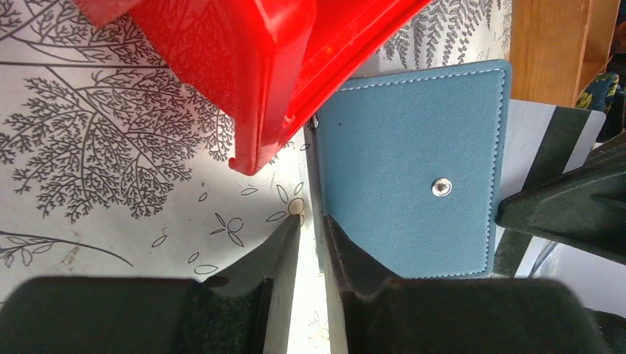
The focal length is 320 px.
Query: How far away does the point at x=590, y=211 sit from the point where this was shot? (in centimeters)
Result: 13.2 cm.
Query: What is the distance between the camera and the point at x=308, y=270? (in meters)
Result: 0.167 m.
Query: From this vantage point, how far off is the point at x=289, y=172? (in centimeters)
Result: 14.3 cm.
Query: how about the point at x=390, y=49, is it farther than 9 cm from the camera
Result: Yes.
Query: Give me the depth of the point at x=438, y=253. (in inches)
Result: 6.1 in.
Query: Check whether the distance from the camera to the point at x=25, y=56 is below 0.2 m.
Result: Yes.
